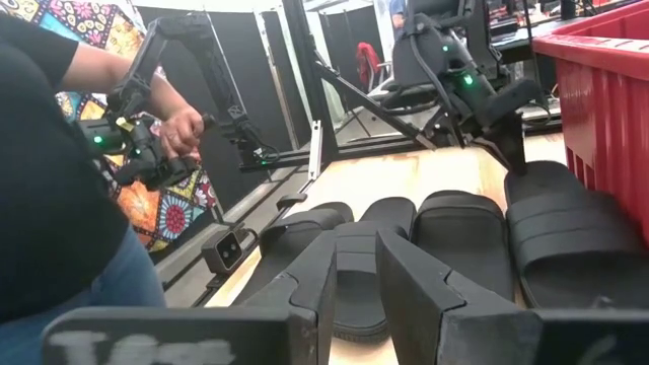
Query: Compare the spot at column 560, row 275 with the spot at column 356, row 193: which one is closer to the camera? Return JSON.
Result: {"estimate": "spot at column 560, row 275"}
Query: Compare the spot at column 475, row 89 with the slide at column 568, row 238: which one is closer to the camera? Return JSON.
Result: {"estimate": "slide at column 568, row 238"}
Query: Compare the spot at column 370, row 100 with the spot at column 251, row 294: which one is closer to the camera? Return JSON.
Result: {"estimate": "spot at column 251, row 294"}
